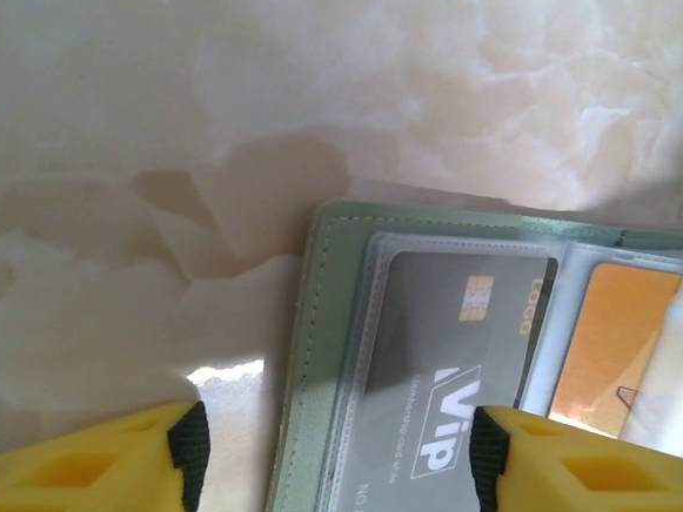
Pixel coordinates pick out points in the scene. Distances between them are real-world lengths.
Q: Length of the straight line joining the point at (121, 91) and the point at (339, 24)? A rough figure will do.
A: approx. 4 cm
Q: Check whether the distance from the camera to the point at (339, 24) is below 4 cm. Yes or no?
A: no
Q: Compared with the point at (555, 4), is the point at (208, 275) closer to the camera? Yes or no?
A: yes
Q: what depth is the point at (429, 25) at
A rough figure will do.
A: approx. 9 cm
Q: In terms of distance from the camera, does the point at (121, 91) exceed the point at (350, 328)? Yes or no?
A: no
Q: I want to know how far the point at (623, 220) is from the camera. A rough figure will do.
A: approx. 14 cm
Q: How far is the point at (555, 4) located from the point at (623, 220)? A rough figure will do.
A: approx. 7 cm
